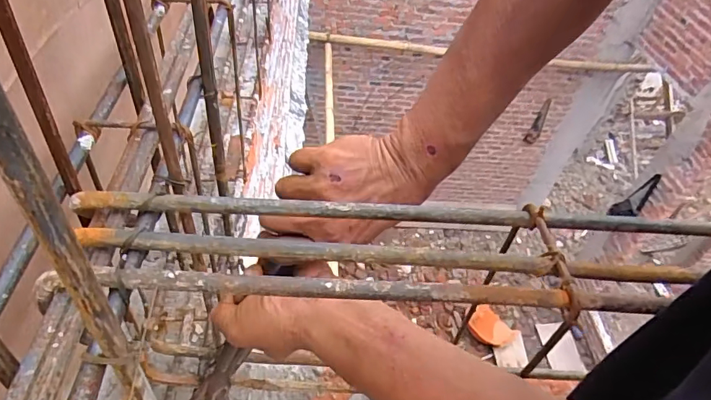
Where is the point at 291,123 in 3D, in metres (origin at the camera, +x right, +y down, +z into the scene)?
(-0.248, -0.295, 1.801)

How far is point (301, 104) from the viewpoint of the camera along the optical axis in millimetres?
1937

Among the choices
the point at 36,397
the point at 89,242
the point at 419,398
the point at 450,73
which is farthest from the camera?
the point at 450,73

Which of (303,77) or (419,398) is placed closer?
(419,398)

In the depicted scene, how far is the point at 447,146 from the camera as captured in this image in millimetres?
334

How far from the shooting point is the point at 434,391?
0.291 meters

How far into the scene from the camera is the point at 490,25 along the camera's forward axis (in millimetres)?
310

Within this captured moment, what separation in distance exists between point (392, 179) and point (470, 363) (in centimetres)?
13.0

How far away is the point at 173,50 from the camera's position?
0.400m

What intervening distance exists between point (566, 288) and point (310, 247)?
137 mm

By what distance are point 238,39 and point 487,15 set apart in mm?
740

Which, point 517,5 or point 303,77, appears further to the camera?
point 303,77

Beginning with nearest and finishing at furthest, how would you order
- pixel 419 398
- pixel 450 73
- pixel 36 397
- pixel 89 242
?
pixel 36 397 < pixel 89 242 < pixel 419 398 < pixel 450 73

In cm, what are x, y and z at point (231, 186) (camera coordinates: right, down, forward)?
(-16.7, -1.8, 63.0)

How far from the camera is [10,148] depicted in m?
0.122

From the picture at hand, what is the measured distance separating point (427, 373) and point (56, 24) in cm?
35.0

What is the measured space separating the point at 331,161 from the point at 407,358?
0.140 m

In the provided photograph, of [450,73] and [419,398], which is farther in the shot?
[450,73]

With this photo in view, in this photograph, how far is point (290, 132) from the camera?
177.3cm

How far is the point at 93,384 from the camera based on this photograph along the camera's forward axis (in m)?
0.200

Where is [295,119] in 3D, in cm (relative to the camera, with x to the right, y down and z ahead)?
(-24.1, -31.8, 185.6)

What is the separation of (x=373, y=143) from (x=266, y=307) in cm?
14.1

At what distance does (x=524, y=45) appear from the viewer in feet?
1.009
